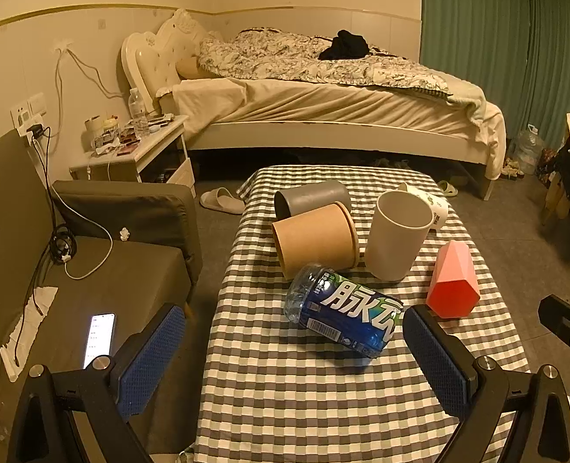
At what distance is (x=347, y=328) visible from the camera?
0.749 ft

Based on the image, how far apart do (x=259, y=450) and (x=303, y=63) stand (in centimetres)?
158.4

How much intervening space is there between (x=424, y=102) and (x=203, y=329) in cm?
139.4

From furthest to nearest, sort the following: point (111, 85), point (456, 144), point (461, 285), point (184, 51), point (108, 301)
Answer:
point (184, 51), point (456, 144), point (111, 85), point (108, 301), point (461, 285)

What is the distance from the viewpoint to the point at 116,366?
0.064 m

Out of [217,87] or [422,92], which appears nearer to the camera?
[422,92]

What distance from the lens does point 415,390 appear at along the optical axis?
216 millimetres

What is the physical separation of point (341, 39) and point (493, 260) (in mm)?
1725

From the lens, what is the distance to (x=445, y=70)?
6.880ft

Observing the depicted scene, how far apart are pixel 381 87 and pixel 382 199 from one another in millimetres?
1096

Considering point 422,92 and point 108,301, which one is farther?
point 422,92

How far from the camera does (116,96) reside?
104.4cm

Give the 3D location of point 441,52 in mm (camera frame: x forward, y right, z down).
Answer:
(1973, 1632, -1887)

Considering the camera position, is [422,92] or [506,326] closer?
[506,326]

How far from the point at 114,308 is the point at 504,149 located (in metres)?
1.900

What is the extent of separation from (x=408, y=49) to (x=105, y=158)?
2.762m

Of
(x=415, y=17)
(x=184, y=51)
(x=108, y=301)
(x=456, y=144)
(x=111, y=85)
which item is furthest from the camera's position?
(x=415, y=17)

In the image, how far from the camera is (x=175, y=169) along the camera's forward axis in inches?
49.21

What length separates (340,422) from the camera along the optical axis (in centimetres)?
20.1

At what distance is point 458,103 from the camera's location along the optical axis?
39.93 inches

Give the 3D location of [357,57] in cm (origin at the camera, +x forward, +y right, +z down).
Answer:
(149.8, 48.9, -119.6)

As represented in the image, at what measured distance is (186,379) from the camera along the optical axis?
681 mm

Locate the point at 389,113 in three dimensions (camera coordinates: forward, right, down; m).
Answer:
(1.156, 0.512, -0.584)
